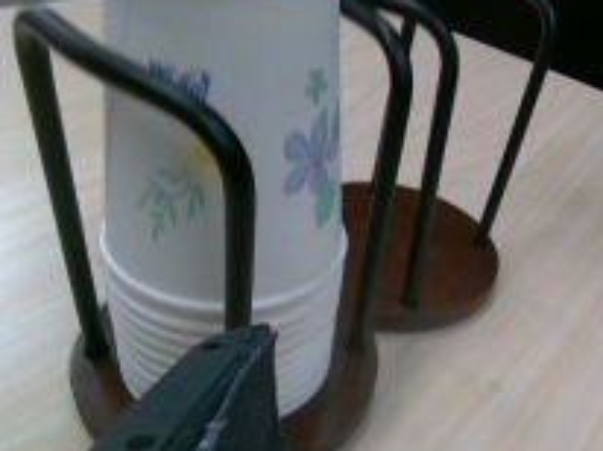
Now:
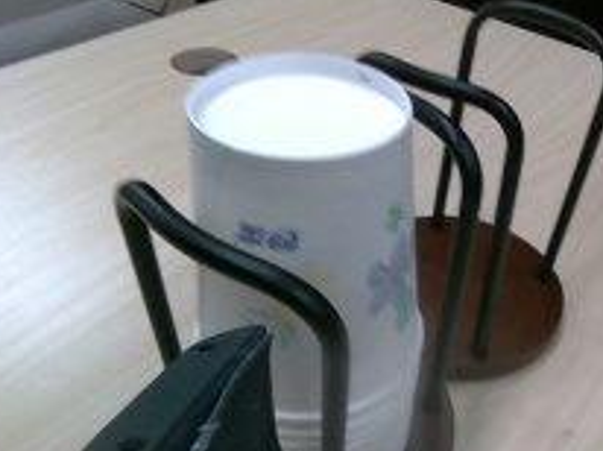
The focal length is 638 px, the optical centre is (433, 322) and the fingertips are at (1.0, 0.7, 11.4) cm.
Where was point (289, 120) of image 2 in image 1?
out of view
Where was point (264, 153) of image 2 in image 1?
out of view
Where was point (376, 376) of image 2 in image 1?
[289, 271]
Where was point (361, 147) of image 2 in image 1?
out of view
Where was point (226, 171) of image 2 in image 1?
out of view
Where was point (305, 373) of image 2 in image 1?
[214, 254]
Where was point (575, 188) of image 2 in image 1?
[509, 156]
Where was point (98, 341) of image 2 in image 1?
[2, 268]
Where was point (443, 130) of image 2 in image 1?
[376, 27]
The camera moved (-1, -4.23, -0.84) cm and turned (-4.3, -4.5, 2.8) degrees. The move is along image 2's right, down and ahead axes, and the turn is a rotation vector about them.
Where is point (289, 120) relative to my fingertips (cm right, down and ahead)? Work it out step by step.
Match in image 1: out of view, so can't triangulate
Depth ~ 15.2 cm
Right of the camera = (x - centre x) * depth / focal length = (289 - 433) * 15.2 / 638 = -3.4 cm
Down from the camera = (y - centre y) * depth / focal length = (120 - 322) * 15.2 / 638 = -4.8 cm
From the fingertips = (right, down, depth) - fingertips = (-3.4, -4.8, 15.2) - (1.0, 0.7, 11.4) = (-4.4, -5.5, 3.8) cm
Between the fingers? no
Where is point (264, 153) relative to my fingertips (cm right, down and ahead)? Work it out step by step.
Match in image 1: out of view, so can't triangulate
Depth ~ 13.9 cm
Right of the camera = (x - centre x) * depth / focal length = (264 - 433) * 13.9 / 638 = -3.7 cm
Down from the camera = (y - centre y) * depth / focal length = (153 - 322) * 13.9 / 638 = -3.7 cm
From the fingertips = (right, down, depth) - fingertips = (-3.7, -3.7, 13.9) - (1.0, 0.7, 11.4) = (-4.7, -4.4, 2.5) cm
Between the fingers? no
